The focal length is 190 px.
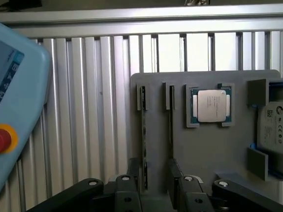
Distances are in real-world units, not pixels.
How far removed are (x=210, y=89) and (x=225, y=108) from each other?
0.032m

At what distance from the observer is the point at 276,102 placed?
0.229 metres

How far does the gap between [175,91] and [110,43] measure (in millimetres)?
114

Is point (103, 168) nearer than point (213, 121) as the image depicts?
No

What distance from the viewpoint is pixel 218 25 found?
0.273 m

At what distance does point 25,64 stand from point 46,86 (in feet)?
0.114

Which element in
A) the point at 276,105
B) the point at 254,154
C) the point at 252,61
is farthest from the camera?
the point at 252,61

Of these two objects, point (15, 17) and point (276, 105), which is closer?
point (276, 105)

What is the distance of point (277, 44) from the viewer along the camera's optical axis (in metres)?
0.277

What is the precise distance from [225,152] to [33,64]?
279mm

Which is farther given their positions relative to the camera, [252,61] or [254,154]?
[252,61]

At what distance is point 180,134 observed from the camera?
0.887 ft

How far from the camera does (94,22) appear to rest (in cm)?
27.4

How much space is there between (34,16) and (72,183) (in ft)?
0.795

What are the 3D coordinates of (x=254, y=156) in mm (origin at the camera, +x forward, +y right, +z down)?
(255, 149, 67)

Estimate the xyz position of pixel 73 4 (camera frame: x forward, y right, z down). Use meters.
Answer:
(1.107, -0.392, -0.586)

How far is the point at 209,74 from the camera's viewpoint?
268 mm

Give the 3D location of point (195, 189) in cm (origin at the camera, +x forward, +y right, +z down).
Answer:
(9.6, 2.7, 4.2)

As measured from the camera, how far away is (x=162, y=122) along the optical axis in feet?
0.885

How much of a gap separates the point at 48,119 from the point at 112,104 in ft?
0.310

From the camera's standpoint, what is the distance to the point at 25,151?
274 mm

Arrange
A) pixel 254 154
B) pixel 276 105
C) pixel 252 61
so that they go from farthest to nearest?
pixel 252 61 > pixel 254 154 > pixel 276 105

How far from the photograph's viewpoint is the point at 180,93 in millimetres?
267
